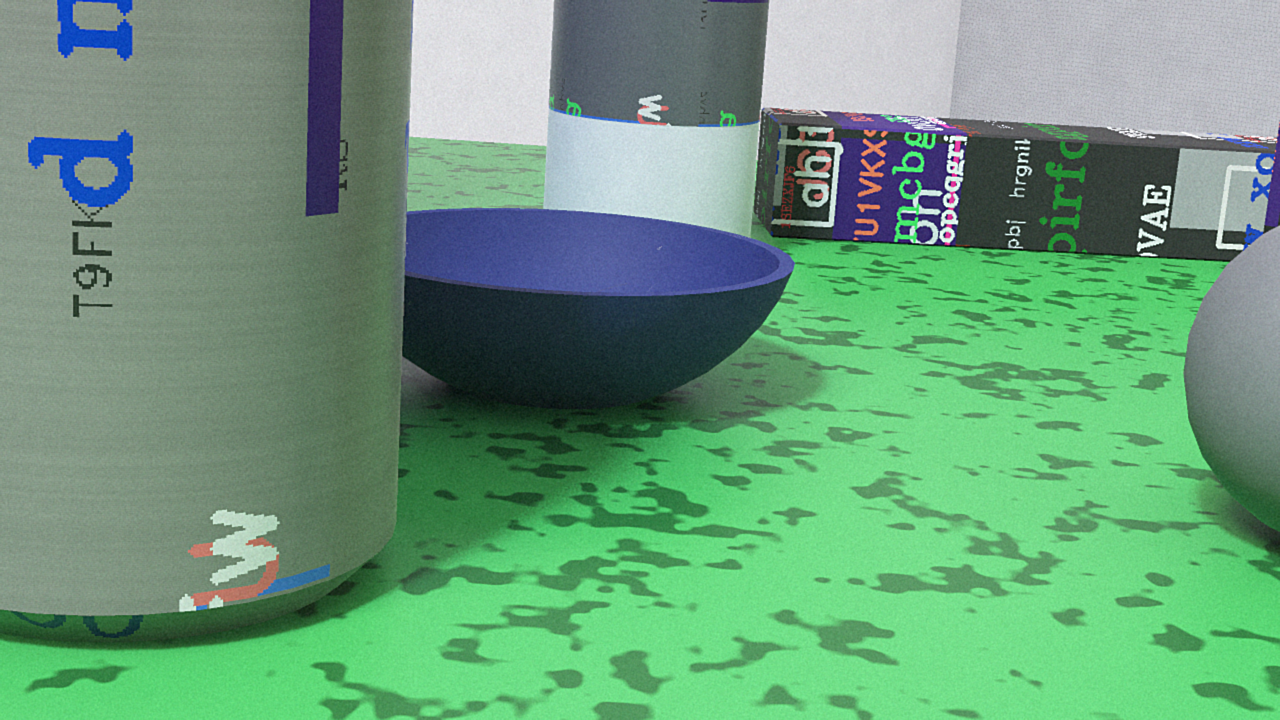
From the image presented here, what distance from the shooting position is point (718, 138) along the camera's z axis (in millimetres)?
488

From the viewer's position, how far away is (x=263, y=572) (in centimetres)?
22.8

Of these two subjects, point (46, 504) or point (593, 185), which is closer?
point (46, 504)

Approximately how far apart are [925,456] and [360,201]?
0.142 metres

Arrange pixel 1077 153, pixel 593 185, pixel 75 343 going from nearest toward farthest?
pixel 75 343, pixel 593 185, pixel 1077 153

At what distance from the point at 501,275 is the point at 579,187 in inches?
3.94

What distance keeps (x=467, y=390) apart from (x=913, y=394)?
0.095 meters

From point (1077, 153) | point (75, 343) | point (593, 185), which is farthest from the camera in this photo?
point (1077, 153)

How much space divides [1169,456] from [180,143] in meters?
0.209

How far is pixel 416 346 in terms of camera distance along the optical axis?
0.336 metres

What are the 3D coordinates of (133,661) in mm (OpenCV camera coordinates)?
(-63, 37, 222)

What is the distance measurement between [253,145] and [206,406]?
3.2 centimetres

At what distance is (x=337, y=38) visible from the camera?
0.718 ft

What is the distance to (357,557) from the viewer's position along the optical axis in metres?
0.241

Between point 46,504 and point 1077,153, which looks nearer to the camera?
point 46,504

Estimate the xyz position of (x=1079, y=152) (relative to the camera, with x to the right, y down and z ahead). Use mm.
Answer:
(136, -64, 557)

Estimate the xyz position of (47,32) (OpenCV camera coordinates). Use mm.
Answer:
(-67, -37, 203)

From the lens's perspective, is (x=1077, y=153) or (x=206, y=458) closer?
(x=206, y=458)

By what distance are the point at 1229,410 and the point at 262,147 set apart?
15.5 cm

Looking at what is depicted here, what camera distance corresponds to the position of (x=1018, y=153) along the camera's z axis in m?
0.556

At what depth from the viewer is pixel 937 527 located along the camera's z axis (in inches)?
11.52

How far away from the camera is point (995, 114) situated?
4364 millimetres

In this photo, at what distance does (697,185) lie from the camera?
48.8cm
